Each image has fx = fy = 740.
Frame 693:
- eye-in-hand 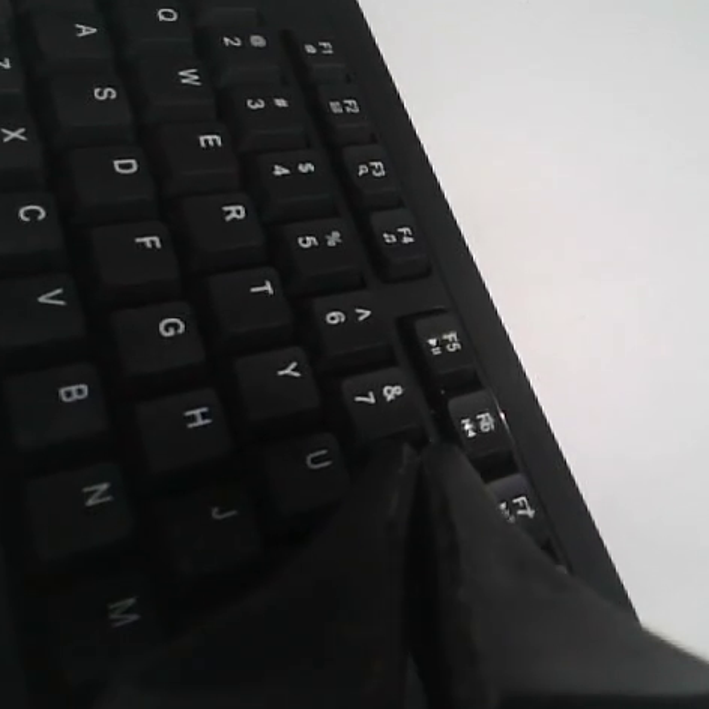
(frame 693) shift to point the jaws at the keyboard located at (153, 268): left 5.0 centimetres and up 3.4 centimetres
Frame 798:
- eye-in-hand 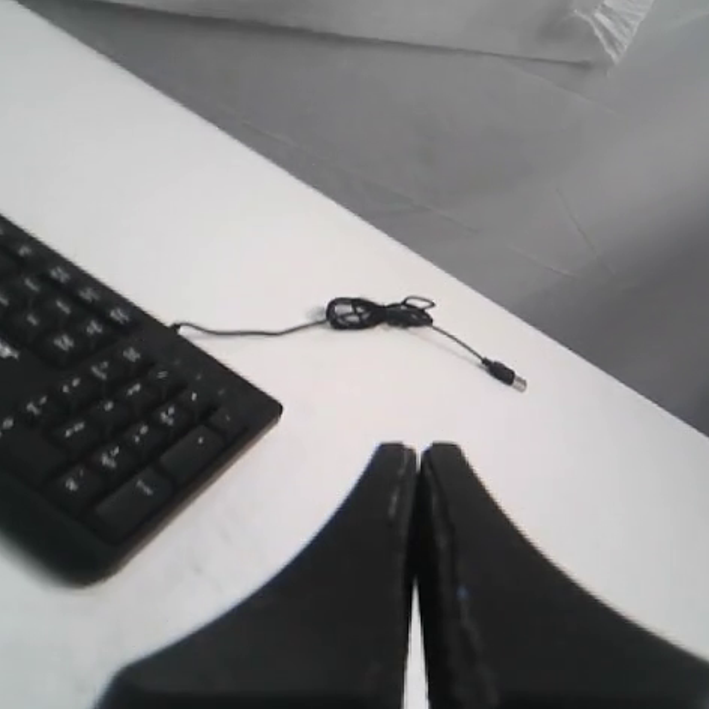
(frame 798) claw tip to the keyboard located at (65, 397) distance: 24.0 centimetres
